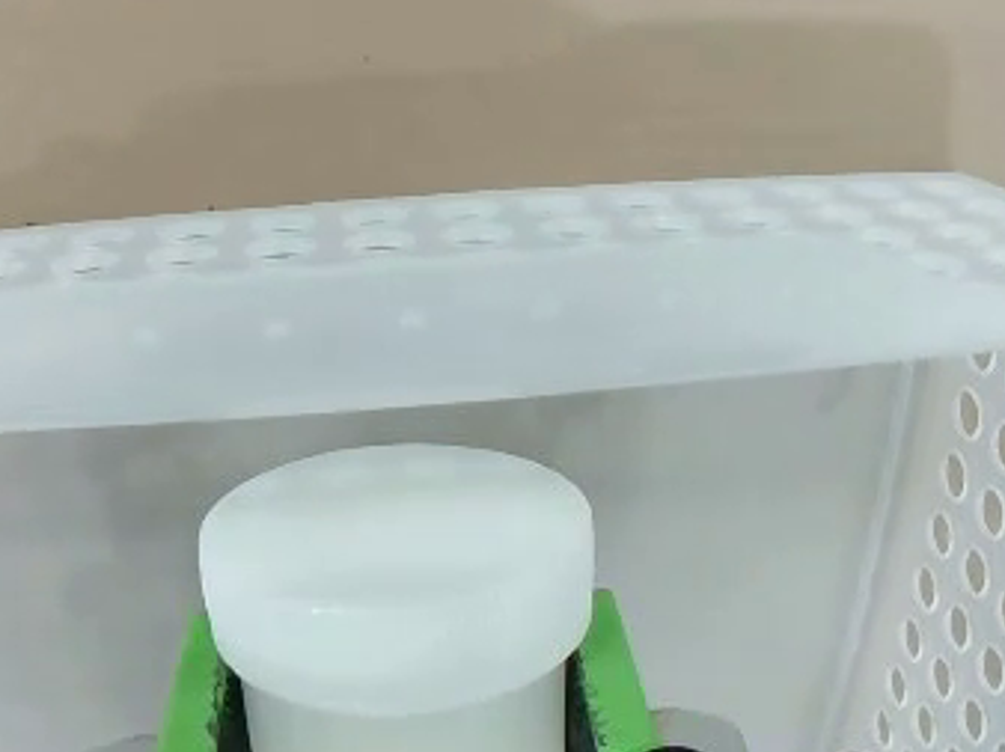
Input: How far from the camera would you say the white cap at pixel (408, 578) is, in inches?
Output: 4.9 inches
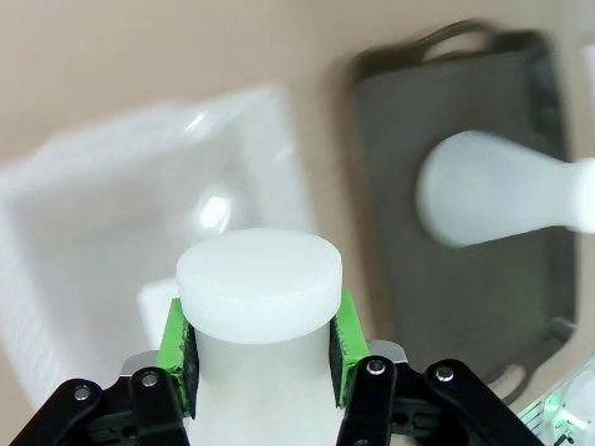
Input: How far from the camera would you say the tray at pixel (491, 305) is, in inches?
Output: 17.3 inches
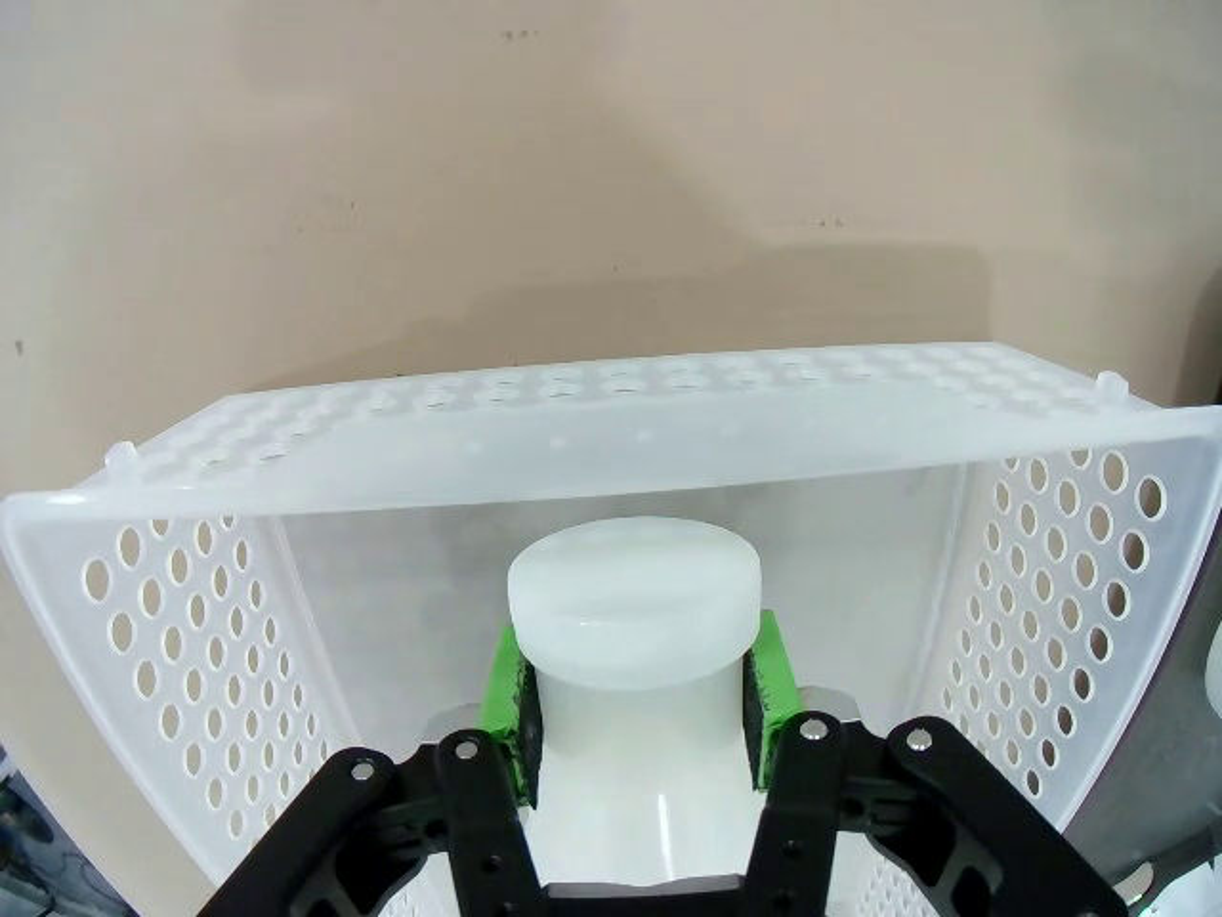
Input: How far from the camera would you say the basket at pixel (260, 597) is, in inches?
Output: 6.4 inches
